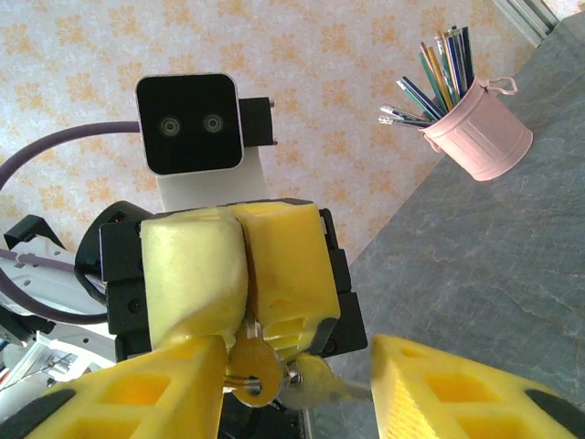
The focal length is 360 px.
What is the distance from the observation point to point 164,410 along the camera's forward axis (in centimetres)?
5.8

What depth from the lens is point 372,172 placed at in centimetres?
71.7

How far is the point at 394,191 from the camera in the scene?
2.392 feet

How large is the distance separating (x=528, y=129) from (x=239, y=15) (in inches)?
19.80

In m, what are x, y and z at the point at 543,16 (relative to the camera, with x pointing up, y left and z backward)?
(0.357, -0.442, -0.634)

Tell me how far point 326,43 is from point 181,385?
0.686 m

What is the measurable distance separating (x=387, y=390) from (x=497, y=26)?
788 mm

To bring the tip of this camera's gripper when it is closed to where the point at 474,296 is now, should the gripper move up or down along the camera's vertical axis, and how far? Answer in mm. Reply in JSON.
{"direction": "down", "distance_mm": 50}

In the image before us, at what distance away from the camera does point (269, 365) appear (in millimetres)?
92

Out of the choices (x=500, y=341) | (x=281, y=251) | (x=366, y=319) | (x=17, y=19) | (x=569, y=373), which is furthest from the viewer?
(x=17, y=19)

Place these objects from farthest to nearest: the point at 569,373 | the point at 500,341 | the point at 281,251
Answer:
the point at 500,341 → the point at 569,373 → the point at 281,251

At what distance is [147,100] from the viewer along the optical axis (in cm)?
14.7

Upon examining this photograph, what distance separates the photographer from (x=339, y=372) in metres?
0.496

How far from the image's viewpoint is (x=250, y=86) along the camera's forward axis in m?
0.662

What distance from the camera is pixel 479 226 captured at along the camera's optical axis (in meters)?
0.442

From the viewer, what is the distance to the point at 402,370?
2.77 inches

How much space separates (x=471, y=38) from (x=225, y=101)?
0.684 metres

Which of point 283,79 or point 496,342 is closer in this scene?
point 496,342

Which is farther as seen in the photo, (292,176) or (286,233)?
(292,176)

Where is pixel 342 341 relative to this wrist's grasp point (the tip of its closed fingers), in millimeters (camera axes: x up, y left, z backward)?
(-14, -18, -48)

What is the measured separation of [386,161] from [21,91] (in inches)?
27.15

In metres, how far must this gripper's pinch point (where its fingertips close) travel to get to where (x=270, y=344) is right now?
0.008

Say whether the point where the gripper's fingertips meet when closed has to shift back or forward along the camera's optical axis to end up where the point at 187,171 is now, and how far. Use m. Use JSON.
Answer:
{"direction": "forward", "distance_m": 0.062}

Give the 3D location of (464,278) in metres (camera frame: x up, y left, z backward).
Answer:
(-0.071, -0.193, -0.408)

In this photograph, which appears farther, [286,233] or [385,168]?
[385,168]

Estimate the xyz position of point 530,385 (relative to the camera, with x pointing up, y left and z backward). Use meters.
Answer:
(-0.031, -0.043, -0.066)

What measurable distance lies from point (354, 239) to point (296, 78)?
339 millimetres
